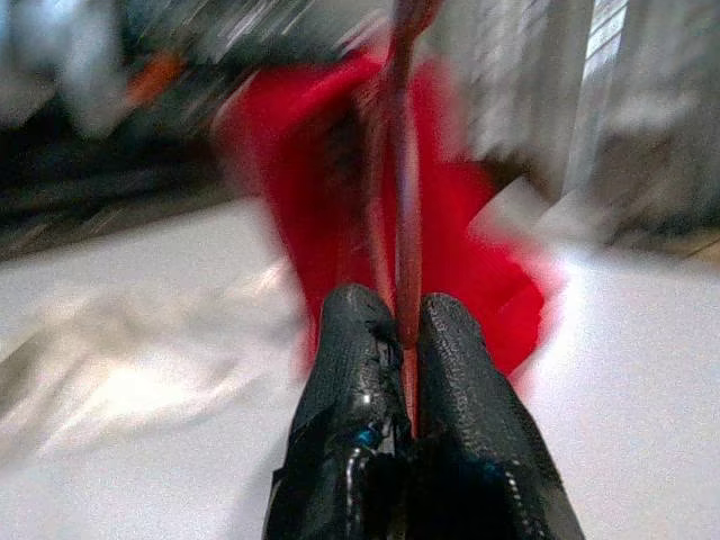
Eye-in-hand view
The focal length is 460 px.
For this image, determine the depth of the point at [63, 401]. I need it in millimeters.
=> About 316 millimeters
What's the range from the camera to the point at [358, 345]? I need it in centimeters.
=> About 7.0 centimeters
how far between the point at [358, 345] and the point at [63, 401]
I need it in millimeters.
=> About 330 millimeters
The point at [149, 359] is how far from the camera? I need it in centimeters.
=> About 35.9 centimeters
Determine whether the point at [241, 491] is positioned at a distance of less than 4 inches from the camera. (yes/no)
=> No
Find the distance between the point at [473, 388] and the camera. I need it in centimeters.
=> About 6.4 centimeters
